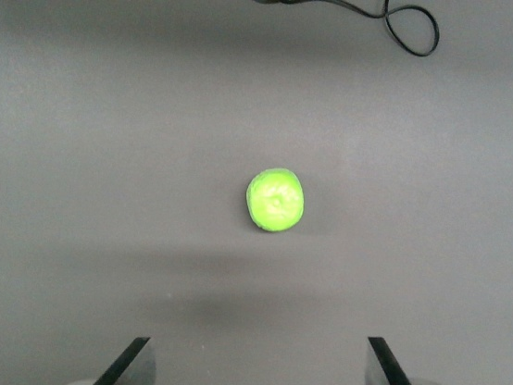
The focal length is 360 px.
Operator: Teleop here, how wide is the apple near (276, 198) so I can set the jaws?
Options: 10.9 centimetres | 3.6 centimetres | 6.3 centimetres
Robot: 6.3 centimetres
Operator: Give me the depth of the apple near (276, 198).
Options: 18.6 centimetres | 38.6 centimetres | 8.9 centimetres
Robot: 38.6 centimetres
